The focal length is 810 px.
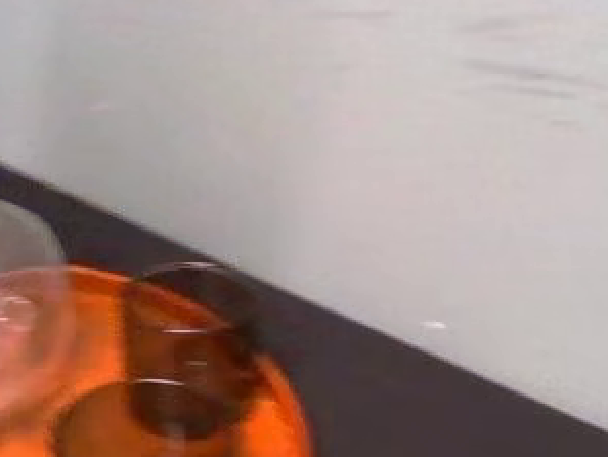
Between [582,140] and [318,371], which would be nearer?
[582,140]

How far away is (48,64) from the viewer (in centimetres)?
63.8

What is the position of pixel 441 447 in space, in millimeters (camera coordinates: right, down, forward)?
(66, 105, 379)

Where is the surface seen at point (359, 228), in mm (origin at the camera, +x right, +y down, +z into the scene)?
(33, 1, 488)

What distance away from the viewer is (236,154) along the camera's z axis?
537 millimetres

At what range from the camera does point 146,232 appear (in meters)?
0.593

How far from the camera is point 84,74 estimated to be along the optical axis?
61.2cm

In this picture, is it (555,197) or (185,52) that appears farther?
(185,52)

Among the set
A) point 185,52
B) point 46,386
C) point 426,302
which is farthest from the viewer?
point 185,52

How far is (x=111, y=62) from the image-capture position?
1.936 feet

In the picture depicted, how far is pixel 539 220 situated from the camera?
1.360 feet

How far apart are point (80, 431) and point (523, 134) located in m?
0.255

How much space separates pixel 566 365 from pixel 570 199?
0.293ft

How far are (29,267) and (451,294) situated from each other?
0.754ft

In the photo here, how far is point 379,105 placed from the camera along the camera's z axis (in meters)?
0.458

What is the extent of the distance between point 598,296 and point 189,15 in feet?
1.000

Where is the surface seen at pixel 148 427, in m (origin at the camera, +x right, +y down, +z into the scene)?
(-0.063, 0.080, 0.318)

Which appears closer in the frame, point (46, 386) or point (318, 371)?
point (46, 386)

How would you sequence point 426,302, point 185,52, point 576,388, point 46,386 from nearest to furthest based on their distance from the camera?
point 46,386 < point 576,388 < point 426,302 < point 185,52

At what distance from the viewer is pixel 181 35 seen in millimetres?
540

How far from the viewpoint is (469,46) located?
417 millimetres

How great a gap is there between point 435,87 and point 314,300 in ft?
0.536

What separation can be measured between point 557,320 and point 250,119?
0.740ft
